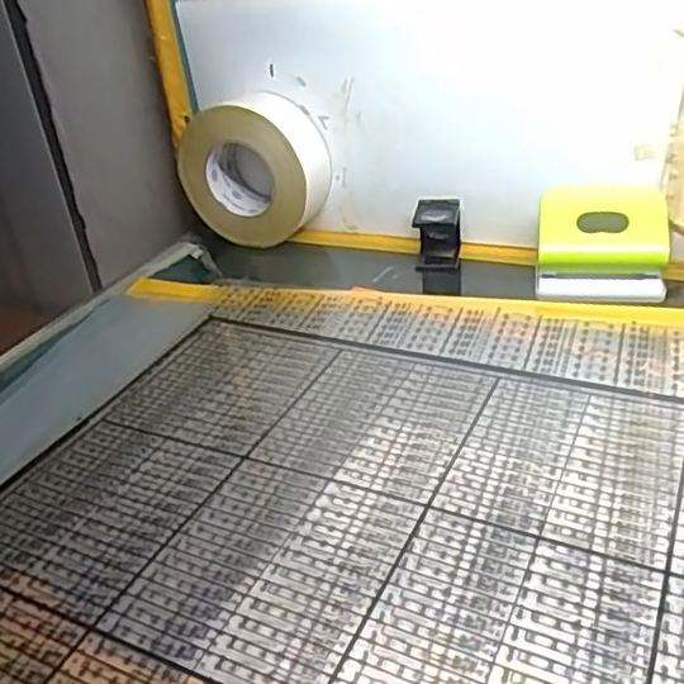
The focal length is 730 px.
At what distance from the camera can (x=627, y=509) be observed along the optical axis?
38.8cm

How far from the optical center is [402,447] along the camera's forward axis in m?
0.449

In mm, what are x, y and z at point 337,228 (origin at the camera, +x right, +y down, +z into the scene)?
(-5, -121, 774)

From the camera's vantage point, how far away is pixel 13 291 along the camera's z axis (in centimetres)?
121.1

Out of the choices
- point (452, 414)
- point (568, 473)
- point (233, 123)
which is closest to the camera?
point (568, 473)

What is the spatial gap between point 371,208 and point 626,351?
0.313 meters

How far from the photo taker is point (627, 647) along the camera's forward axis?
0.317 metres

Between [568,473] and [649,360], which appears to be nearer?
[568,473]

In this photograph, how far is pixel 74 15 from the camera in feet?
2.783

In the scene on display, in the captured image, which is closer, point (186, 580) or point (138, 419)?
point (186, 580)

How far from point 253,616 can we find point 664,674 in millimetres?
184

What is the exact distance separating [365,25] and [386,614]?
51.8 cm

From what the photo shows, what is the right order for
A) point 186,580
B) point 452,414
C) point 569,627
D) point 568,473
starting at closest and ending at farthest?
1. point 569,627
2. point 186,580
3. point 568,473
4. point 452,414

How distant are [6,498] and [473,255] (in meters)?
0.458

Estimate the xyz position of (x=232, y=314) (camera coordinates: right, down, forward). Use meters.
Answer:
(-0.094, -0.023, 0.626)

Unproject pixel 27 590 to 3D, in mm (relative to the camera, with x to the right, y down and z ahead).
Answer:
(-165, 131, 382)

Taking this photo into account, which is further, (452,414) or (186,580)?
(452,414)

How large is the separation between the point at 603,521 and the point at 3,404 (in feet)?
1.425

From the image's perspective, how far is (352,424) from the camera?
475 millimetres

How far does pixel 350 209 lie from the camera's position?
0.753 meters

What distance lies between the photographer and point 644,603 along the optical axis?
336mm

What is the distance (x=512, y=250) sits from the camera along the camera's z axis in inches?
27.52

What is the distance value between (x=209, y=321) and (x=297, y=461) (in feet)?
0.693
